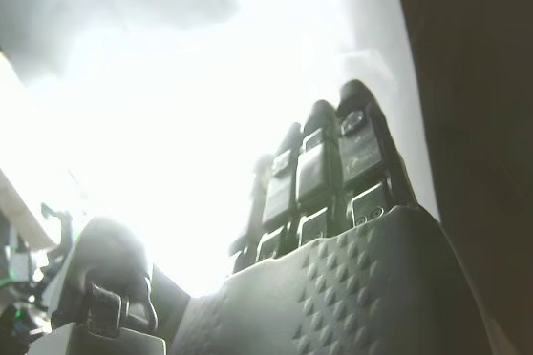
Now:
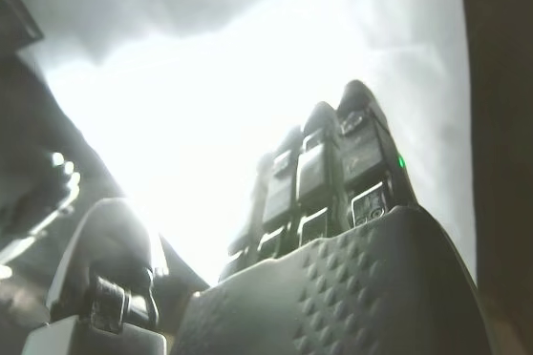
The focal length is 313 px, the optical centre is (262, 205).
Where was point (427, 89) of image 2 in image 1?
[377, 93]
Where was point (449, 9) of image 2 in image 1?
[388, 13]
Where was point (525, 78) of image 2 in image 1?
[468, 78]
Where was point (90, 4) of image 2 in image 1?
[49, 22]
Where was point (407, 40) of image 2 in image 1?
[352, 46]
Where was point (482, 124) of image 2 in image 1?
[433, 125]
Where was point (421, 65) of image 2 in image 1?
[368, 70]
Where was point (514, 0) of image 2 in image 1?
[449, 2]
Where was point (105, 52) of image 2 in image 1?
[68, 70]
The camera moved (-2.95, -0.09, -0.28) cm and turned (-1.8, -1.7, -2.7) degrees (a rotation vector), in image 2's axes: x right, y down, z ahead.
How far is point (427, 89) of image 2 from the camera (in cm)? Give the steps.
Match in image 1: (377, 93)
Lens distortion: small
Corrected for the turn = (377, 93) rotated by (1.8, 1.7, 2.7) degrees = (395, 86)
Disparity in x = 395 - 427 = -32 px
Pixels from centre = 395 - 262 = 133 px
Depth = (focal length * move right - pixels from centre * move ahead) / disparity = (313 * (-2.95) - 133 * (-0.28)) / (-32) = (-923.35 - (-37.24)) / (-32) = -886.11 / (-32) = 27.7 cm
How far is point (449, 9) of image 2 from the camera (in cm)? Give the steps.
Match in image 1: (388, 13)
Lens distortion: small
Corrected for the turn = (388, 13) rotated by (1.8, 1.7, 2.7) degrees = (411, 3)
Disparity in x = 411 - 449 = -38 px
Pixels from centre = 411 - 262 = 149 px
Depth = (focal length * move right - pixels from centre * move ahead) / disparity = (313 * (-2.95) - 149 * (-0.28)) / (-38) = (-923.35 - (-41.72)) / (-38) = -881.63 / (-38) = 23.2 cm
